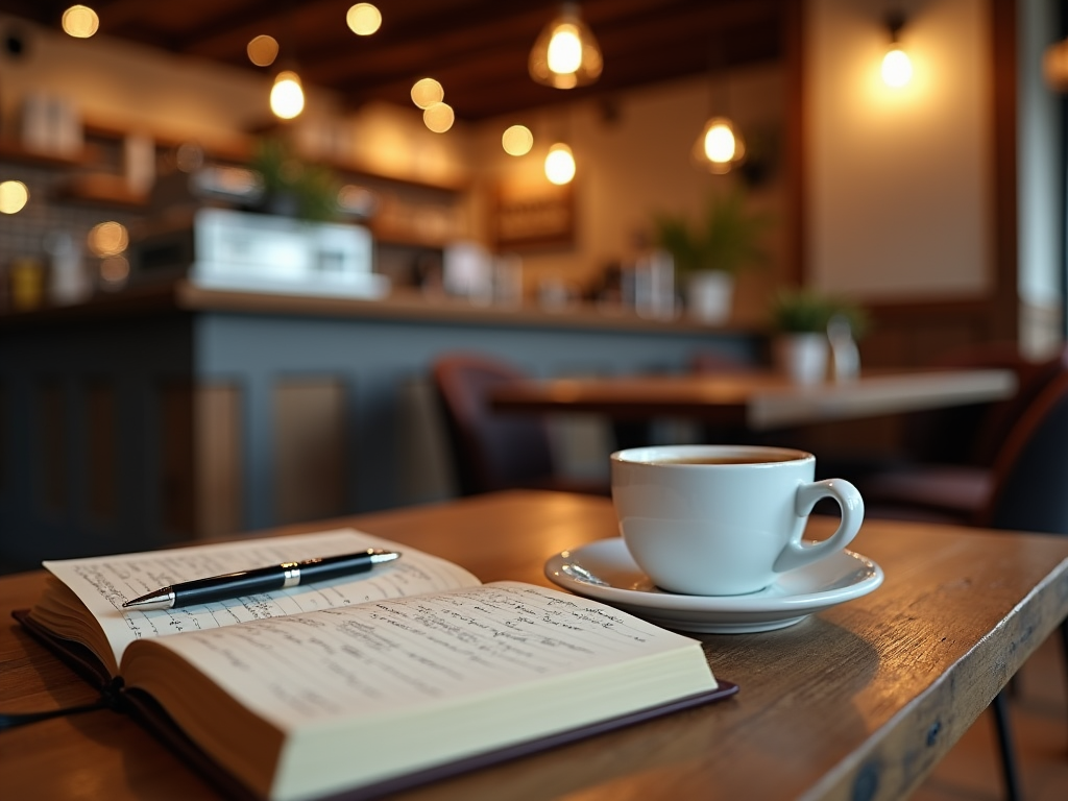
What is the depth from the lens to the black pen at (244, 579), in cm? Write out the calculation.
Edge pixels: (122, 607), (400, 554)
Real size across the line of sight ≈ 17.5 cm
Size in the image = √((400 - 122)² + (607 - 554)²) = 283 px
Focal length ≈ 940 px
Depth = focal length × real size / size in the image = 940 × 17.5 / 283 = 58.1 cm
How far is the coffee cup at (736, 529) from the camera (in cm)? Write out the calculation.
Edge pixels: (616, 516), (863, 516)
Real size across the line of sight ≈ 15.2 cm
Size in the image = 863 - 616 = 247 px
Depth = focal length × real size / size in the image = 940 × 15.2 / 247 = 57.8 cm
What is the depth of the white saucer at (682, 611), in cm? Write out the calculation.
Edge pixels: (544, 569), (876, 588)
Real size across the line of sight ≈ 20.3 cm
Size in the image = √((876 - 544)² + (588 - 569)²) = 333 px
Depth = focal length × real size / size in the image = 940 × 20.3 / 333 = 57.3 cm
